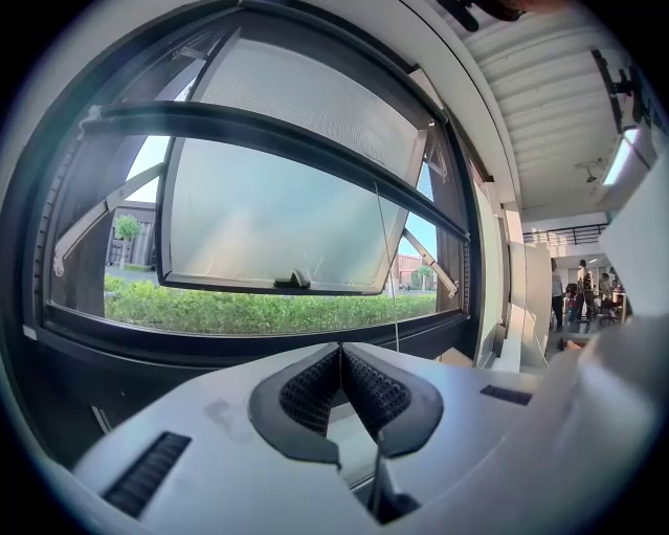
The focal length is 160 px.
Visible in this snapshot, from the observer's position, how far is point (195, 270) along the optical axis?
1.201ft

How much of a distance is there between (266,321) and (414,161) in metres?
1.253

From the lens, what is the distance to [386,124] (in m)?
0.457

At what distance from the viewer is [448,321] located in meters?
0.295

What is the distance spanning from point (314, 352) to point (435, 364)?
6.9 cm

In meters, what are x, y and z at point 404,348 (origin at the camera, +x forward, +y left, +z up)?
(0.211, -0.104, -0.121)

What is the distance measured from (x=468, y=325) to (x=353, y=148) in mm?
669

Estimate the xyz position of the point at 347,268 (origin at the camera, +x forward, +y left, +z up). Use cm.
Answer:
(60.2, -4.8, -0.4)

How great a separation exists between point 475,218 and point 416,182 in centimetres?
27.5

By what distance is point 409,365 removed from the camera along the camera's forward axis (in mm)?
68

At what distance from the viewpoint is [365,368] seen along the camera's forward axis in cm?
7.9

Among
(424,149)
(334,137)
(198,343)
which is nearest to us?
(198,343)

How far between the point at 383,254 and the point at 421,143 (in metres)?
0.510

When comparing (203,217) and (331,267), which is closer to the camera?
(203,217)

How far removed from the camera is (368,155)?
0.480m

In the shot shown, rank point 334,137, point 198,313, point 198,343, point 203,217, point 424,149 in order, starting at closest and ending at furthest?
1. point 198,343
2. point 203,217
3. point 334,137
4. point 424,149
5. point 198,313

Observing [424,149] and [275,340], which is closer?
[275,340]

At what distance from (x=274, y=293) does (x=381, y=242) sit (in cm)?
45.3

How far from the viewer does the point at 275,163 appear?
37.9cm

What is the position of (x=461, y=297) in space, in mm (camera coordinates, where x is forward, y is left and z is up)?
(385, -370, -90)

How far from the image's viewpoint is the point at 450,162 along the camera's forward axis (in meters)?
0.425

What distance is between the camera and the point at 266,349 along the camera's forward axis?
133 mm
